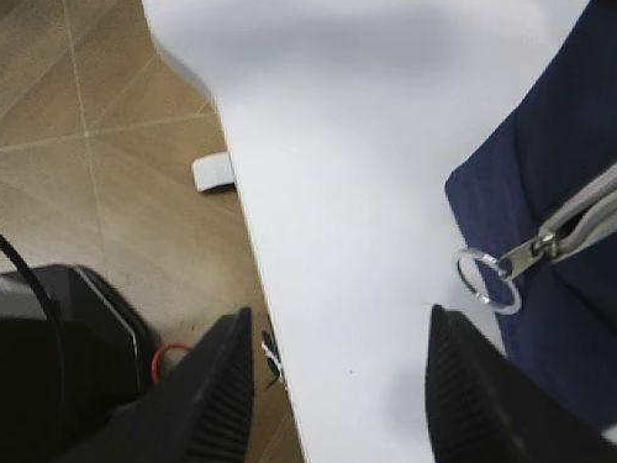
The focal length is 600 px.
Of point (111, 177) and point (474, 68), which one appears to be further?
point (111, 177)

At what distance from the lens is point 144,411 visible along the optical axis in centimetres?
8.3

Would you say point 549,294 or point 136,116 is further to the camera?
point 136,116

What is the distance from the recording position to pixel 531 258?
7.64 inches

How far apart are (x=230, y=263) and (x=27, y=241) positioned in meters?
0.34

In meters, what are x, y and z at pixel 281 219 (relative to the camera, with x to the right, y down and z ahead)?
(-0.013, -0.006, 0.290)

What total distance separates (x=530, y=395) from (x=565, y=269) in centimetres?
10.1

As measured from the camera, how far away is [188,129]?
3.755 ft

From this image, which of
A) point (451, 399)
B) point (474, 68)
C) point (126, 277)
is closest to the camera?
point (451, 399)

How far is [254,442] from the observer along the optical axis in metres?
0.94

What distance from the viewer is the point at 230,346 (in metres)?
0.10

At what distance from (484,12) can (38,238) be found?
2.993ft

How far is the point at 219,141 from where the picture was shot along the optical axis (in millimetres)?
1136

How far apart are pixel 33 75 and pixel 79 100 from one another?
0.345 feet

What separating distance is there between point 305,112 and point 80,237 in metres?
0.84

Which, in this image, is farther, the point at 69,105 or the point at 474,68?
the point at 69,105

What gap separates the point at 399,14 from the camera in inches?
13.56

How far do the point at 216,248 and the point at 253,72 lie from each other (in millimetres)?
752

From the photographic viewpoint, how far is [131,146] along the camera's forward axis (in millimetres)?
1126

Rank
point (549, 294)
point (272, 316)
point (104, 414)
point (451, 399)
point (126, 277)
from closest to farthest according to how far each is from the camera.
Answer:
point (451, 399) < point (549, 294) < point (272, 316) < point (104, 414) < point (126, 277)

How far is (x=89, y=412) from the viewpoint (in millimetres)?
768

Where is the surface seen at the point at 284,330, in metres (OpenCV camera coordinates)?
(-0.011, 0.044, 0.271)

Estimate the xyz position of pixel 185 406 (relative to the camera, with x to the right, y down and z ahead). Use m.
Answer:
(-0.017, 0.024, 0.084)
